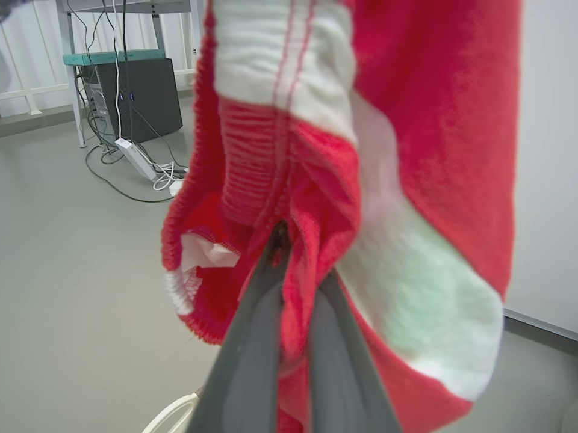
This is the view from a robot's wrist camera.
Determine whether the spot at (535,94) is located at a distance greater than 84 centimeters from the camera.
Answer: No
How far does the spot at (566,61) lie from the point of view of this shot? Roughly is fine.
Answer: 41 centimeters
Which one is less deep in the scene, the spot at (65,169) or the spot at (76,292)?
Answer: The spot at (76,292)
